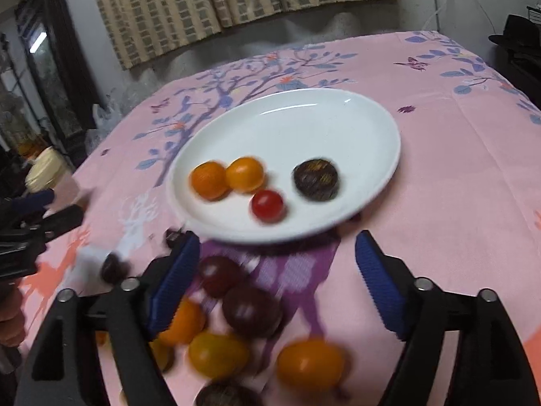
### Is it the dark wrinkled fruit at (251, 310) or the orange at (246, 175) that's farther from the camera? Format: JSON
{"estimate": "orange"}

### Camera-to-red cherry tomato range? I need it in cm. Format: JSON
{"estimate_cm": 20.4}

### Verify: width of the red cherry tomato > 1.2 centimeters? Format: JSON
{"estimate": true}

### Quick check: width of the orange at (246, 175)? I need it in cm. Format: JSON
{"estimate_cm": 3.8}

